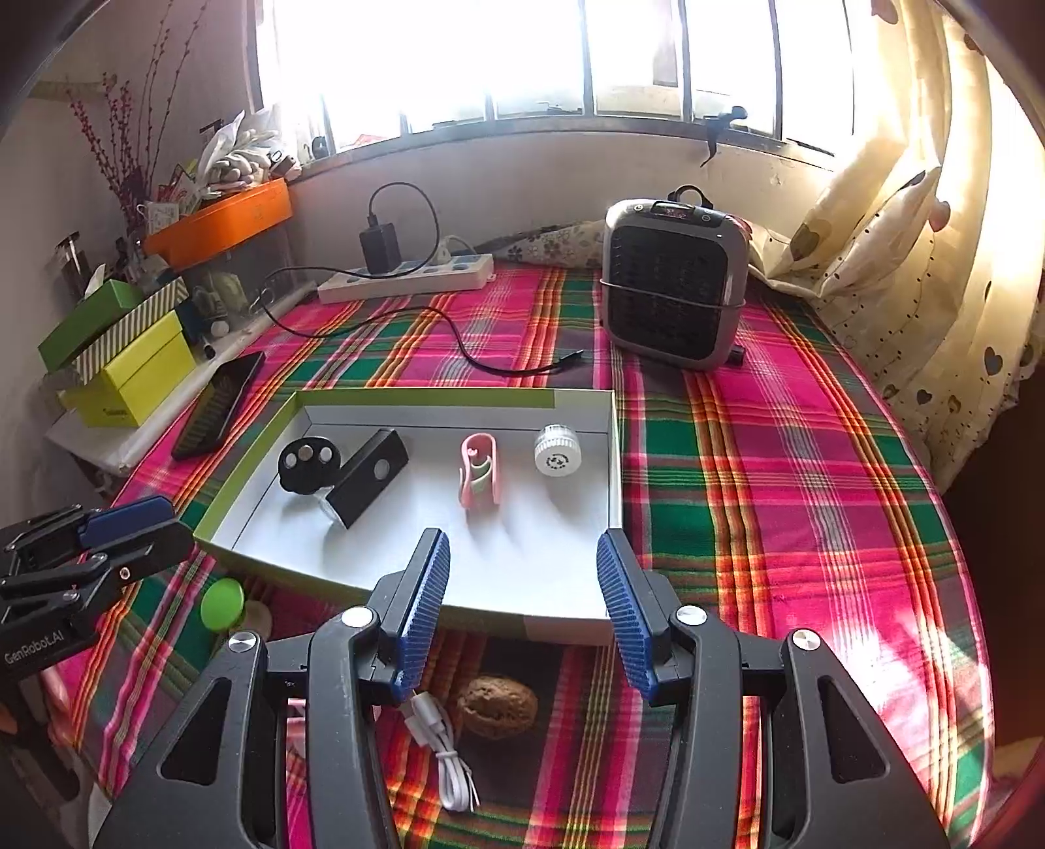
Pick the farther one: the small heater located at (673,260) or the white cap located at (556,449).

The small heater is the farther one.

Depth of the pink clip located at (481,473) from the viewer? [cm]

Close to 23.5 cm.

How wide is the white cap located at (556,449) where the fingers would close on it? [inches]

About 1.0 in.

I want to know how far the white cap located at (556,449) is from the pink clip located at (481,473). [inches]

It's about 1.8 in.

